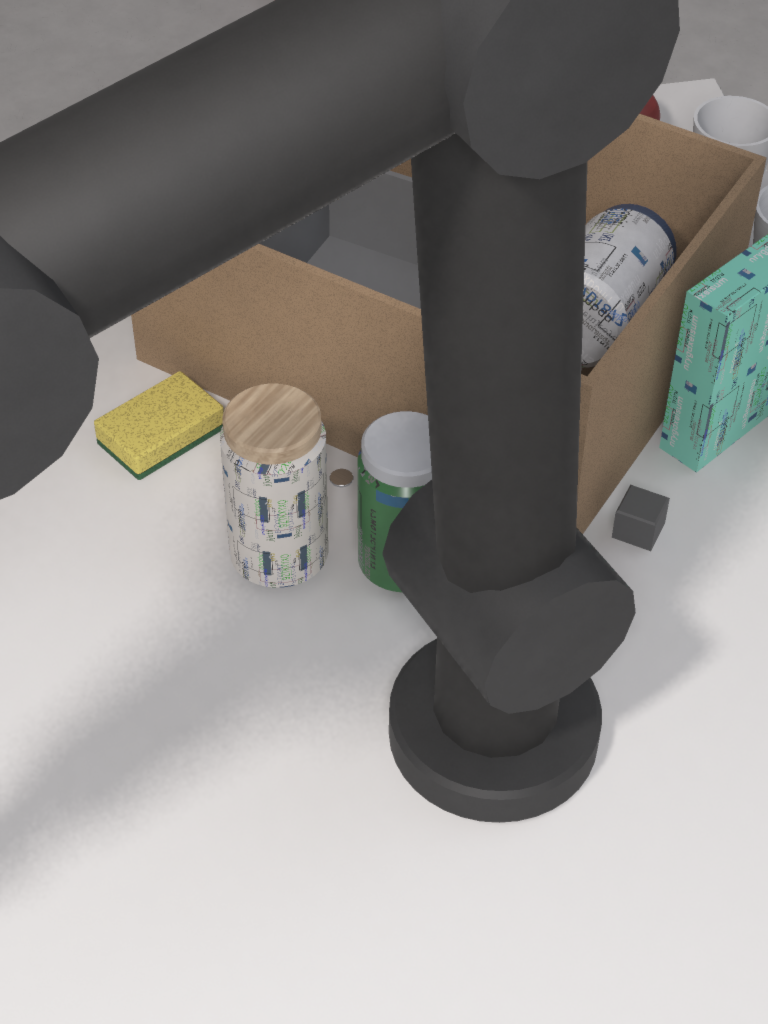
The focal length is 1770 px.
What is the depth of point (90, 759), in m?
1.19
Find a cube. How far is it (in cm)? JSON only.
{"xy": [640, 517], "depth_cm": 130.0}
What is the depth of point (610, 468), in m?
1.32
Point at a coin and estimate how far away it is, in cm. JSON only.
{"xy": [341, 477], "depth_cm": 136.5}
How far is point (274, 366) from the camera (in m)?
1.36
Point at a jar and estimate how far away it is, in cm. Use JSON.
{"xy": [275, 485], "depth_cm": 120.4}
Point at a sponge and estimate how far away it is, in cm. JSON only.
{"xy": [159, 425], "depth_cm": 136.7}
